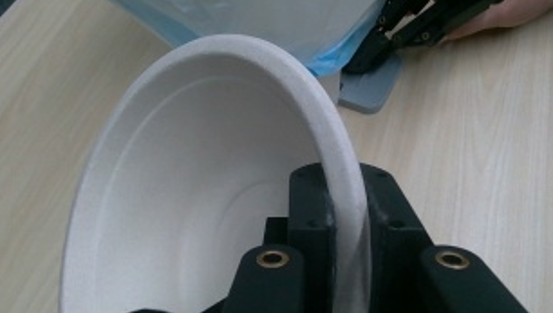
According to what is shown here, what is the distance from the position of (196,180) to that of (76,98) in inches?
10.47

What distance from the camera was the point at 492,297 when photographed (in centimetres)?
5.8

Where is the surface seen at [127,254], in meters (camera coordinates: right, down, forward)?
(-0.066, 0.043, 0.177)

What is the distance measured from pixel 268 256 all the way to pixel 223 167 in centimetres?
11.0

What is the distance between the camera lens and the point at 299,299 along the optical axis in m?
0.061

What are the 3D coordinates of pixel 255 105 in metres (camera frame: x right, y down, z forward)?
(-0.008, -0.019, 0.154)

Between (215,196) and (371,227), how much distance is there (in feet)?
0.371

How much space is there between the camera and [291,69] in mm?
103

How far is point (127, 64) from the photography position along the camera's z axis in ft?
1.327

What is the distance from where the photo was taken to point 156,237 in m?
0.184

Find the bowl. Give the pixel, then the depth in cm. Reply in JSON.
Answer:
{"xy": [212, 225], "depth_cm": 18.6}

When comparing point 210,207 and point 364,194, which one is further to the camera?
point 210,207

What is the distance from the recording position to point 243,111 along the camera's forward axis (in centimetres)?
16.1

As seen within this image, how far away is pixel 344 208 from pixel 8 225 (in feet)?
1.113

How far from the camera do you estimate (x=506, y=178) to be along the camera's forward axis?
28.6cm

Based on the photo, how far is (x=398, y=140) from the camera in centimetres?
31.7

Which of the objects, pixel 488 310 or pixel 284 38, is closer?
pixel 488 310

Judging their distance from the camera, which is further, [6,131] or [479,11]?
[6,131]
